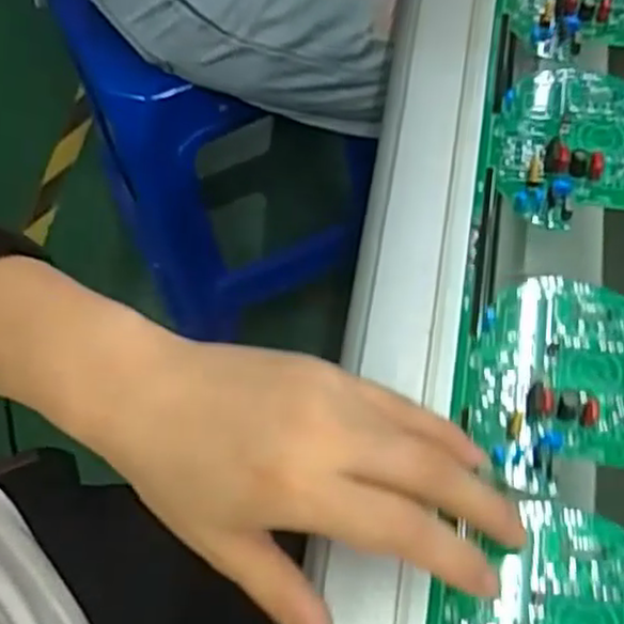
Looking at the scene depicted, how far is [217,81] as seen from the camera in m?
0.730

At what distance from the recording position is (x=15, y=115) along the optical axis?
1.458m

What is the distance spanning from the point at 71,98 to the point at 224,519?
1.245 meters

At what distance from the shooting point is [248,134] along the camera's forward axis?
1225 millimetres

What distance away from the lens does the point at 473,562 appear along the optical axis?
0.242m

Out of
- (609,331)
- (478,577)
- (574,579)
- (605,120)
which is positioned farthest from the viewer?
(605,120)

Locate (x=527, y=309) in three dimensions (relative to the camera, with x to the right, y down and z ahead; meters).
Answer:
(0.097, -0.001, 0.332)

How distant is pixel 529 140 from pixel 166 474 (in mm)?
241

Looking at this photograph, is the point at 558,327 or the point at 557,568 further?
the point at 558,327

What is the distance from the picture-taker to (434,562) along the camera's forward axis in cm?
24.2

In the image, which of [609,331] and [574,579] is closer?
[574,579]

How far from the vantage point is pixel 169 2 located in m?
0.671

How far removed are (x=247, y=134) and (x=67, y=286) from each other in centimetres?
94.9

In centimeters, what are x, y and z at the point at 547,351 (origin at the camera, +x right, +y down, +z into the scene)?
(10.4, 1.7, 32.1)

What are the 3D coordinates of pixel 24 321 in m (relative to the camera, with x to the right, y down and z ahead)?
(-0.111, 0.004, 0.302)

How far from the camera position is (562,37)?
400mm

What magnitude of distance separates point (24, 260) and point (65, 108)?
114.6 cm

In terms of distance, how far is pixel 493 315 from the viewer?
33.3cm

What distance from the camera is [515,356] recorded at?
32.2 centimetres

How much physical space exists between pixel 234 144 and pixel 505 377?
0.995 metres

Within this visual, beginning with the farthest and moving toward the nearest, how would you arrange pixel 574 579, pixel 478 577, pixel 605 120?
pixel 605 120
pixel 574 579
pixel 478 577

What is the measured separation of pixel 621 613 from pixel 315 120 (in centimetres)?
61.9

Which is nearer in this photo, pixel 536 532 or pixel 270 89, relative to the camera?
pixel 536 532
